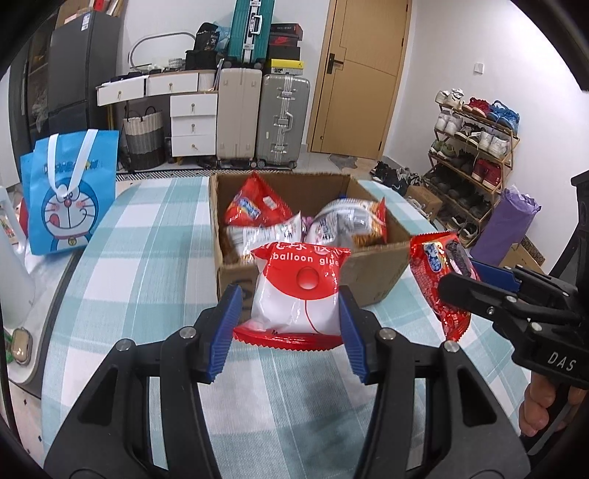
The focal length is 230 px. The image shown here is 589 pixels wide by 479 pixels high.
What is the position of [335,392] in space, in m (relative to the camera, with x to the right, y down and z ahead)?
(0.046, 0.156, 0.176)

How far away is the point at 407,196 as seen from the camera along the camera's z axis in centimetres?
156.9

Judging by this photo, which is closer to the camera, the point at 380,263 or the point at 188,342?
the point at 188,342

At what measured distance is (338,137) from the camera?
240.4cm

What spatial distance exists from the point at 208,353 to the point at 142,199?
0.441m

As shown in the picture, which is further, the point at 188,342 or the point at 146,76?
the point at 146,76

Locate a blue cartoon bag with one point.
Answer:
[68, 195]

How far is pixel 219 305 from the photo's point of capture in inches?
3.75

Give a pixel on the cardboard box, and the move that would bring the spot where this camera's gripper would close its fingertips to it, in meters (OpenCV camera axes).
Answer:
(371, 275), offset (0.084, 0.009, 0.084)

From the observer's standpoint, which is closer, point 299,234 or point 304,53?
point 299,234

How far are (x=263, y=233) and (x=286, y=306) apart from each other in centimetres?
10.6

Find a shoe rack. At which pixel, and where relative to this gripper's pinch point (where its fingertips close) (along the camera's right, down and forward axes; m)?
[475,147], offset (1.333, -0.628, 0.992)

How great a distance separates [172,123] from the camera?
1428mm

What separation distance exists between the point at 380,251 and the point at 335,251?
0.086 metres

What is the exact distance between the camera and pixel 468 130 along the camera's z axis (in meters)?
1.182

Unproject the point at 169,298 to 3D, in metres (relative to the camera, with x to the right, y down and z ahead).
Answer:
(-0.142, 0.080, 0.237)

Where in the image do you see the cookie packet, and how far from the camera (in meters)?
(436, 273), 0.119 meters

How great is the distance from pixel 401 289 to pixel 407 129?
2.652m

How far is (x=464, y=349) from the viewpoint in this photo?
0.696 ft

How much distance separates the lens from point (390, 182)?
1798 mm

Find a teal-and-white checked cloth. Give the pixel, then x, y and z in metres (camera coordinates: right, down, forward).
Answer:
(147, 258), at (-0.202, 0.039, 0.280)

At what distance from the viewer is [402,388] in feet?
0.158
